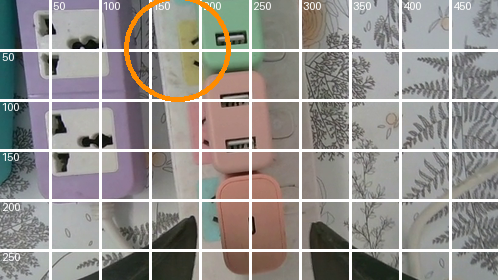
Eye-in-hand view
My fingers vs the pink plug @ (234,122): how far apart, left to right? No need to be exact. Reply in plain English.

The TCP must translate sideways to align with the pink plug @ (234,122), by 7 millimetres left.

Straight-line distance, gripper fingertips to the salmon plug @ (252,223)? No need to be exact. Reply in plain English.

The gap from the gripper tips to the salmon plug @ (252,223) is around 9 millimetres.

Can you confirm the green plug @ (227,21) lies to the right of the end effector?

No

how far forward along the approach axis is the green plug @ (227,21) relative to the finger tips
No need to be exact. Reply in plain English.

Along where the gripper points, the separation between its tips and the green plug @ (227,21) is 53 millimetres.

